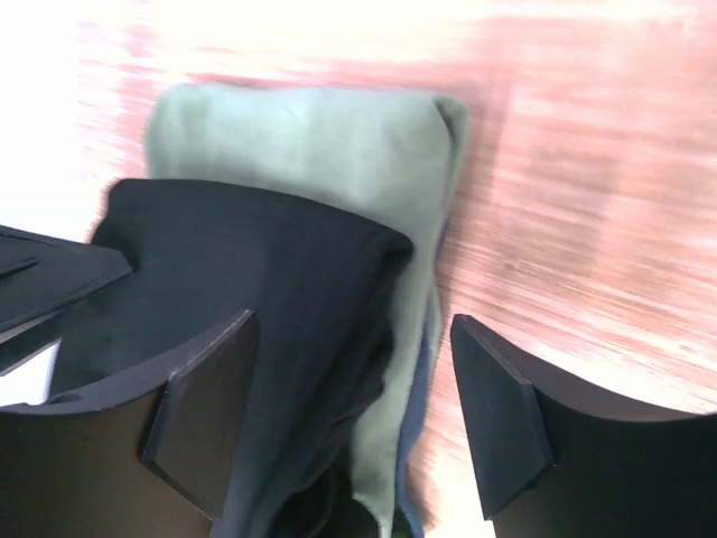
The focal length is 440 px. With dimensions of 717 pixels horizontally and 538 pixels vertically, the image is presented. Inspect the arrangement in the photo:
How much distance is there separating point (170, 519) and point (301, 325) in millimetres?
93

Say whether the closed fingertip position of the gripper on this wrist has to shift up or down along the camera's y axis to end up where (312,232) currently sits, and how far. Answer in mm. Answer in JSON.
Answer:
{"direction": "up", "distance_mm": 32}

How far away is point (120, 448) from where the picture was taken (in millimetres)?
63

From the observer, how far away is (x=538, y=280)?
17.7 centimetres

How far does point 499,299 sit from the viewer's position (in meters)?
0.188

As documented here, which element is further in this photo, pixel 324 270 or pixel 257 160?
pixel 257 160

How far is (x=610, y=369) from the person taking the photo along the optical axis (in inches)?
6.53

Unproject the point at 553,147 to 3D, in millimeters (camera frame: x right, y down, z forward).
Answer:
(74, -46, 166)

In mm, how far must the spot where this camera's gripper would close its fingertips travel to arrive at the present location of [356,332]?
21

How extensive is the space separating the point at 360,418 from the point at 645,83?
0.552 feet

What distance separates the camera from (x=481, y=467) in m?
0.110

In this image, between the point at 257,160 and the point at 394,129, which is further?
the point at 257,160

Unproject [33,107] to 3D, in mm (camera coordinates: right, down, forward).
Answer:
(-318, -157, 422)

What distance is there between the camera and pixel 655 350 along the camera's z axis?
15.6 cm

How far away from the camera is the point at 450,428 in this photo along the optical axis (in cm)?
21.1

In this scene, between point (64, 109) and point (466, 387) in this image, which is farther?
point (64, 109)

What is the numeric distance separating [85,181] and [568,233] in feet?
1.364

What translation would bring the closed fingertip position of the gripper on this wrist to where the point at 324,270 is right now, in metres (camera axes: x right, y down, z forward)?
(-0.011, -0.017, 0.021)

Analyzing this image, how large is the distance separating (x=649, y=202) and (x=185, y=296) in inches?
7.51

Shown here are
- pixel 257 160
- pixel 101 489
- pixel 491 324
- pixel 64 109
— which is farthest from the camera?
pixel 64 109

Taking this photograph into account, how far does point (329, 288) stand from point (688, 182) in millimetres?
128

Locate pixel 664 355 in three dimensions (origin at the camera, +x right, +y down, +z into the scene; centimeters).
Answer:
(10.9, 3.1, 15.5)

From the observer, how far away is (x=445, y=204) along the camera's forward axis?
0.174 m

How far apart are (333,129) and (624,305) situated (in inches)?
5.12

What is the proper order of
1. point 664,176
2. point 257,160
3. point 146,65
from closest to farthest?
point 664,176, point 257,160, point 146,65

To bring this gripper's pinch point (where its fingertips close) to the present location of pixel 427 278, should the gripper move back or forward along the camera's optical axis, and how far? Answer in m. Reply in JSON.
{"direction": "forward", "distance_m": 0.030}

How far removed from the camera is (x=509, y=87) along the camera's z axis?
17.2cm
